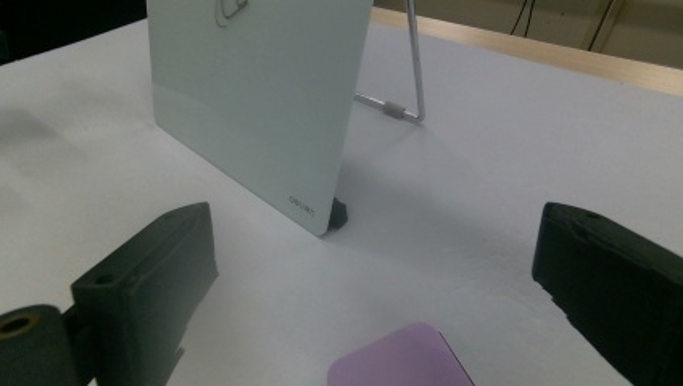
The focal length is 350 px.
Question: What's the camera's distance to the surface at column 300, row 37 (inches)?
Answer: Approximately 7.3 inches.

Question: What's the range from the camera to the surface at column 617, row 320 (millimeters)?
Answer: I'd estimate 68 millimeters.

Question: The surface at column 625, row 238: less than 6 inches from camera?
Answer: yes

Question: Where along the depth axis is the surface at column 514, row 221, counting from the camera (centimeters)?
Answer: The camera is 21.7 centimeters from the surface at column 514, row 221.

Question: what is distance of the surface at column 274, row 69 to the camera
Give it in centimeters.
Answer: Somewhere near 20.3 centimeters.

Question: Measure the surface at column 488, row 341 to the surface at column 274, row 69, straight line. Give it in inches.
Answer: I'd say 7.2 inches.

